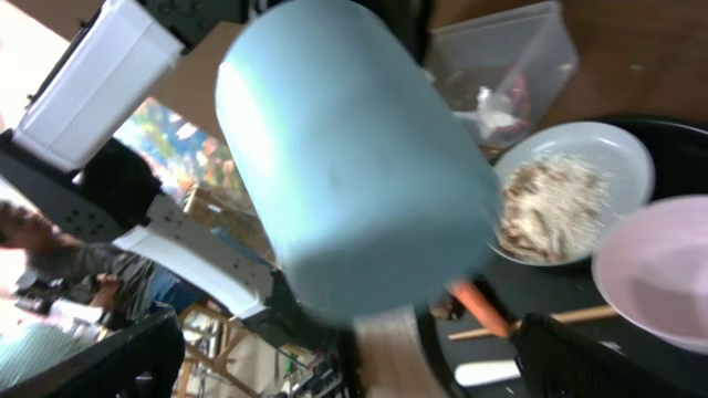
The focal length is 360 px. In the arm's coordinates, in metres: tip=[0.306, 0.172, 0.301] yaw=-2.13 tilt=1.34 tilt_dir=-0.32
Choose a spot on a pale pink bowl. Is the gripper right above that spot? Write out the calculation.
Pale pink bowl: at (649, 261)
Where the gripper would land: below the image
Offset right in the image ~ 0.069 m
Offset up in the image ~ 0.142 m
Image right, in the arm's axes = (cos(yaw), sin(yaw)) = (cos(-2.13), sin(-2.13)) = (-0.531, -0.848)
Image up, in the arm's axes = (-sin(yaw), cos(yaw)) = (0.848, -0.531)
Move = offset right * image right + offset up * image up = 0.069 * (-0.531, -0.848) + 0.142 * (0.848, -0.531) = (0.084, -0.134) m
Target = tip + move = (0.306, 0.172) + (0.084, -0.134) = (0.390, 0.038) m
Length of the move = sqrt(0.084**2 + (-0.134)**2) = 0.158 m
Lined up (within 0.02 m)? 0.158 >= 0.02, so no
